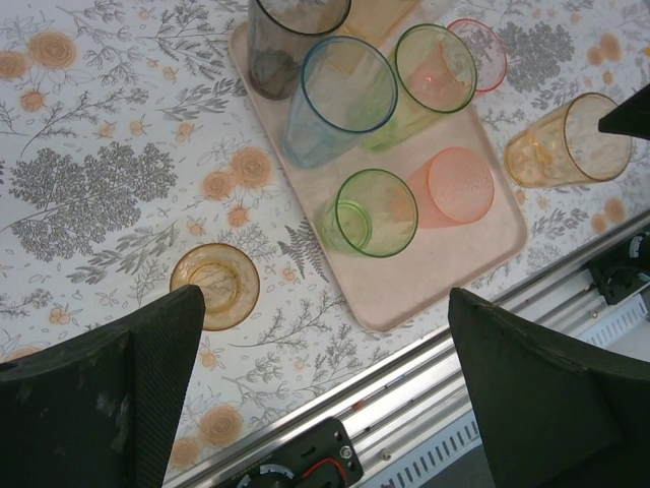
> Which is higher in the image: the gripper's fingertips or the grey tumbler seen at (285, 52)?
the grey tumbler seen at (285, 52)
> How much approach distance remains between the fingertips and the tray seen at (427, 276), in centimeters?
19.8 cm
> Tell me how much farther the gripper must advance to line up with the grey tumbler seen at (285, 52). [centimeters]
26.5 cm
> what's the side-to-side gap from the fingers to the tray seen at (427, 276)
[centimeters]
right 12.3 cm
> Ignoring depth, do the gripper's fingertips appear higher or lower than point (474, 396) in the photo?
higher
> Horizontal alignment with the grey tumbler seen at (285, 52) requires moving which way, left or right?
left
